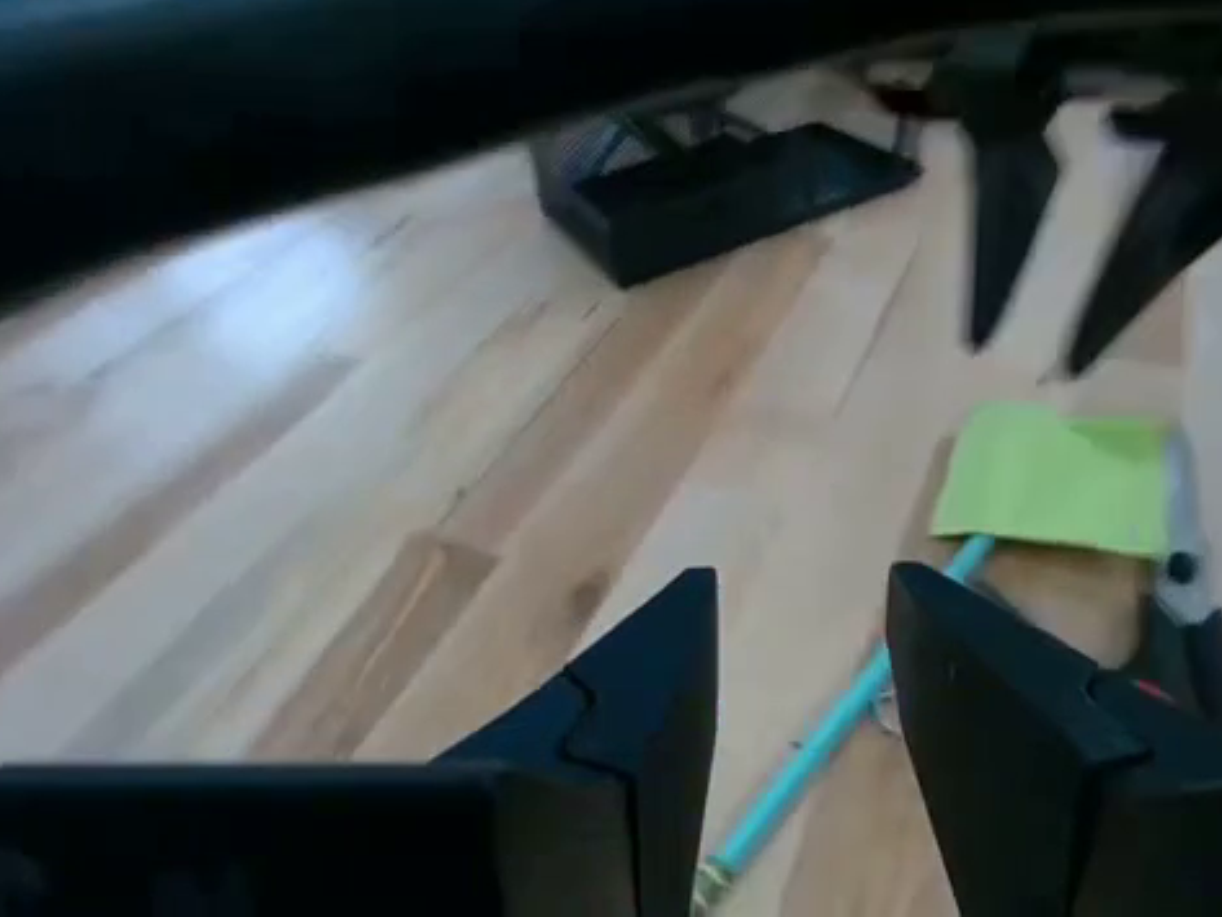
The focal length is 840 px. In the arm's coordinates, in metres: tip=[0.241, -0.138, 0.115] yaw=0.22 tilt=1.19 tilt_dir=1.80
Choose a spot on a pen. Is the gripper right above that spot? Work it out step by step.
Pen: pixel (833, 737)
Where the gripper would land: below the picture
Offset right in the picture ~ 0.017 m
Offset up in the picture ~ 0.056 m
Picture right, in the arm's axes = (cos(yaw), sin(yaw)) = (cos(0.22), sin(0.22)) = (0.976, 0.218)
Picture up, in the arm's axes = (-sin(yaw), cos(yaw)) = (-0.218, 0.976)
Move = offset right * picture right + offset up * picture up = 0.017 * (0.976, 0.218) + 0.056 * (-0.218, 0.976) = (0.004, 0.058) m
Target = tip + move = (0.241, -0.138) + (0.004, 0.058) = (0.245, -0.080) m
Length of the move = sqrt(0.004**2 + 0.058**2) = 0.058 m
Lined up (within 0.02 m)? 0.058 >= 0.02, so no
